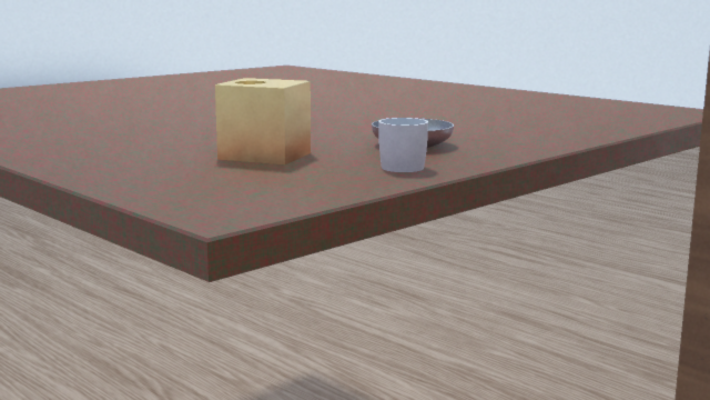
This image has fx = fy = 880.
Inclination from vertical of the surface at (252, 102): 0 degrees
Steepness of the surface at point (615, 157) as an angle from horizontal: 90 degrees
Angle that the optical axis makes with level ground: 14 degrees
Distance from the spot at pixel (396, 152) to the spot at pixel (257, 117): 132 mm
